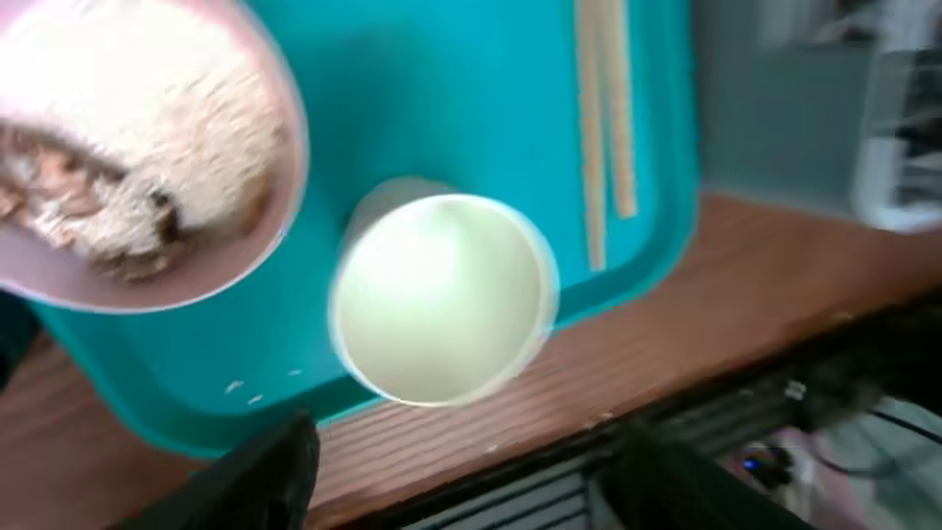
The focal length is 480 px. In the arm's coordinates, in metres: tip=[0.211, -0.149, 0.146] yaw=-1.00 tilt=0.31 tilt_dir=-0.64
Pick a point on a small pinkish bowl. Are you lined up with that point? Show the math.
Small pinkish bowl: pixel (44, 274)
Spot straight below the gripper: (381, 232)
Error right in the image ≈ -0.118 m
Error up in the image ≈ 0.005 m (measured parallel to the ground, though from here the point appears below the landing spot)
Image right, in the arm's axes = (cos(yaw), sin(yaw)) = (cos(-1.00), sin(-1.00)) = (0.540, -0.841)
Image up, in the arm's axes = (-sin(yaw), cos(yaw)) = (0.841, 0.540)
Move = error right × image right + error up × image up = -0.118 × (0.540, -0.841) + 0.005 × (0.841, 0.540) = (-0.060, 0.102) m
Goal = tip + move = (0.211, -0.149) + (-0.060, 0.102) = (0.151, -0.047) m
Length of the move = √((-0.060)² + 0.102²) = 0.118 m
Lined up (within 0.02 m)? 0.118 ≥ 0.02, so no
